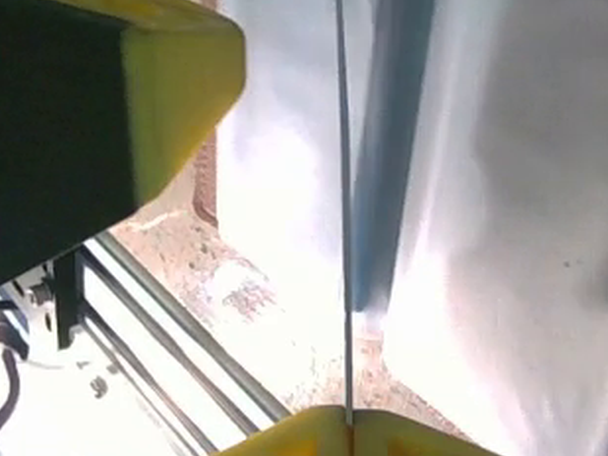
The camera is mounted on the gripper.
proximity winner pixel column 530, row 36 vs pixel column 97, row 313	pixel column 530, row 36
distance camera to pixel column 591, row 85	0.11 m
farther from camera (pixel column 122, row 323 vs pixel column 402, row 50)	pixel column 122, row 323
